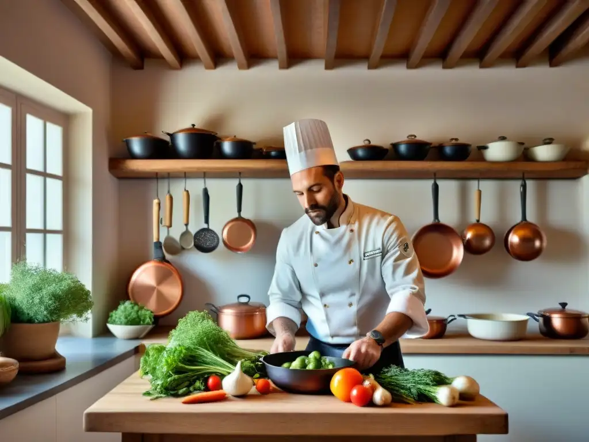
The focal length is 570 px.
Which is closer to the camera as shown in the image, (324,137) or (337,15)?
(324,137)

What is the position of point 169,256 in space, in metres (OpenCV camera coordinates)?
(-0.78, 0.22, 3.58)

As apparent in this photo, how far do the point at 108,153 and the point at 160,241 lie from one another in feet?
2.02

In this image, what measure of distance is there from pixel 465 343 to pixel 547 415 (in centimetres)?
56

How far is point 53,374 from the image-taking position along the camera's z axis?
2.31 metres

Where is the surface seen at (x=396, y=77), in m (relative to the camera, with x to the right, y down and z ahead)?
(0.64, -0.89, 3.59)

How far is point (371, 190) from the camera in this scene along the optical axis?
357 centimetres

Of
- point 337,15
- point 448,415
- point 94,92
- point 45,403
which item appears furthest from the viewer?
point 94,92

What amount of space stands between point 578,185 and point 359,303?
206 cm

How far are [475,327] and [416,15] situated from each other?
5.56 ft

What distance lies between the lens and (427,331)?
6.41 ft

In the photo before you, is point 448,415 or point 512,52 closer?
point 448,415

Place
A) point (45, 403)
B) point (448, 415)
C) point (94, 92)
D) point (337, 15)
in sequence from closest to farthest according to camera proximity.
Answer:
1. point (448, 415)
2. point (45, 403)
3. point (337, 15)
4. point (94, 92)

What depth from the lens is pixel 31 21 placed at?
2.47 m

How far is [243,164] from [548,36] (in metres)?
1.81

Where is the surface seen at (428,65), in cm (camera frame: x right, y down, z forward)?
(84, -98, 360)

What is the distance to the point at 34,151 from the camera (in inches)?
116

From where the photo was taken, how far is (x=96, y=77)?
3293 millimetres

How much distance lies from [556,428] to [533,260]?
100cm

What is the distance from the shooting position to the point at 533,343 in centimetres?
305

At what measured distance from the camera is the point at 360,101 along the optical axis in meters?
3.59

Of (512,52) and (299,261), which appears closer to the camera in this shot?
(299,261)

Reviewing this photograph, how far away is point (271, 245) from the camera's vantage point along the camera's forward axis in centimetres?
360
